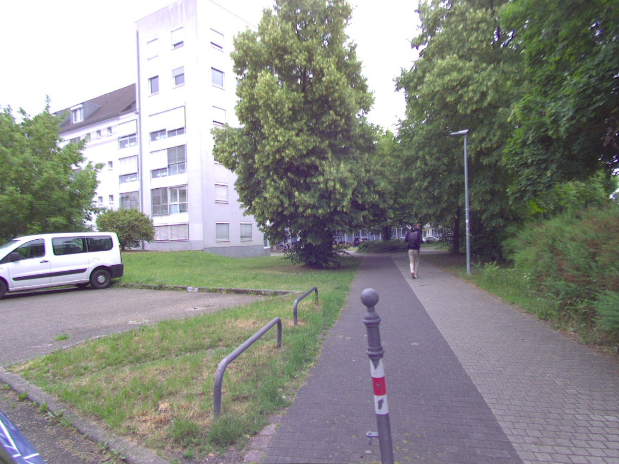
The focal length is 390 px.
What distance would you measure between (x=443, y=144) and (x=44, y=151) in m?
19.2

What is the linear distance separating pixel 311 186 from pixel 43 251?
30.7 feet

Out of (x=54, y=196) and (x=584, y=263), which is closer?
(x=584, y=263)

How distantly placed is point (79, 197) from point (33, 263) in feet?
27.9

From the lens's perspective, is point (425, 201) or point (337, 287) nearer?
point (337, 287)

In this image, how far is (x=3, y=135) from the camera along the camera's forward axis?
1888cm

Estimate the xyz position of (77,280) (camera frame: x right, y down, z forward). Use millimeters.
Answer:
(-7661, 1572, 12677)

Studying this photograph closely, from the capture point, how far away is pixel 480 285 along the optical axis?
34.0ft

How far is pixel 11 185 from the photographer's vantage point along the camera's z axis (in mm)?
17588

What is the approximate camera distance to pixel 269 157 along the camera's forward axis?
15.1 m

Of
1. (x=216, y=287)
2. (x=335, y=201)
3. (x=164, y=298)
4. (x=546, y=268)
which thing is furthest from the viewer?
(x=335, y=201)

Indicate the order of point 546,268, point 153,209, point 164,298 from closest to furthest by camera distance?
point 546,268, point 164,298, point 153,209

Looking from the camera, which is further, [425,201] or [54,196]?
[54,196]

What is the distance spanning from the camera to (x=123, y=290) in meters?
13.3

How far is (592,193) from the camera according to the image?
28.4m

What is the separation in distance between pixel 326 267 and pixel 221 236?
1576 cm

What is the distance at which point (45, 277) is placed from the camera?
1192cm

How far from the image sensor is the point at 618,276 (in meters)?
4.70

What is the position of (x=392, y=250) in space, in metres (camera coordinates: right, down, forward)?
(6.48, 1.43, 30.38)

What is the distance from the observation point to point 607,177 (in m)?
11.2

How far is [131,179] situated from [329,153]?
27.1 m

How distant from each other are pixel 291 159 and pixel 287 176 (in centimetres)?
81

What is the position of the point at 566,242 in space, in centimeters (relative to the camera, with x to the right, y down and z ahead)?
(435, 17, 658)
